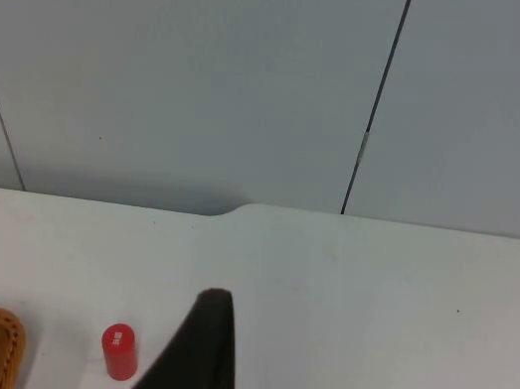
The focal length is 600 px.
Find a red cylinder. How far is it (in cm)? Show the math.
Pixel: (118, 350)
Endpoints: (103, 353), (136, 350)
Span in pixels = √((136 - 103)² + (353 - 350)²) = 33 px
Physical span ≈ 2.9 cm
Depth = focal length · physical span / span in pixels = 600 · 2.9 / 33 = 52.7 cm
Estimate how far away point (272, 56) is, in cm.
57.5
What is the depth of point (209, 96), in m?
0.624
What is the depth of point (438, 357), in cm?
63.2
